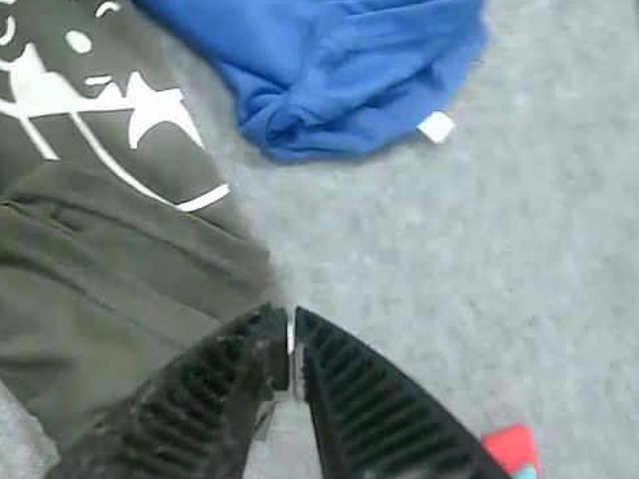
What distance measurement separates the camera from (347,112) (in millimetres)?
300

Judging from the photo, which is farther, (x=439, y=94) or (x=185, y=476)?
(x=439, y=94)

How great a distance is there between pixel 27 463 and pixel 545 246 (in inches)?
11.78

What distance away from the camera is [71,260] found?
267 millimetres

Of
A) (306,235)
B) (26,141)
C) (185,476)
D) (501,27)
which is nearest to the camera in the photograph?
(185,476)

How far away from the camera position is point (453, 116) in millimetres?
348

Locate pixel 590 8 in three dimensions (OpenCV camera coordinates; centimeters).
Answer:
(17.1, -14.6, 38.8)

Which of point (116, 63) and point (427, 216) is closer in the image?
point (116, 63)

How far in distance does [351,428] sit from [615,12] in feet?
1.29

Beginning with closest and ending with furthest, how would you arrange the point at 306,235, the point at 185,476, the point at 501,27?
the point at 185,476, the point at 306,235, the point at 501,27

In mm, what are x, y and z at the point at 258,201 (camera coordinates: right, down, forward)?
(-30, -19, 302)

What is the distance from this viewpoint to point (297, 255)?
31.0 centimetres

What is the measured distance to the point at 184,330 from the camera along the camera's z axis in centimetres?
28.7

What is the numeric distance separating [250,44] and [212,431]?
21.4cm

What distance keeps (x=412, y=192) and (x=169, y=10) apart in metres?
0.15

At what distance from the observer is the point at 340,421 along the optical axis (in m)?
0.10

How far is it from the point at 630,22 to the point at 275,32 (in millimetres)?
260

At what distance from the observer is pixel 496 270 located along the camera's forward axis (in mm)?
358

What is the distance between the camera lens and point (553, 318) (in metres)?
0.37

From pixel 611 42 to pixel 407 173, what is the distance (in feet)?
0.58

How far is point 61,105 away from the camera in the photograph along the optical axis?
26.8 cm

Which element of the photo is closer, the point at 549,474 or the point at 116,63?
the point at 116,63

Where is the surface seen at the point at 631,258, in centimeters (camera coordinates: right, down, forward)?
(20.4, 1.2, 40.0)
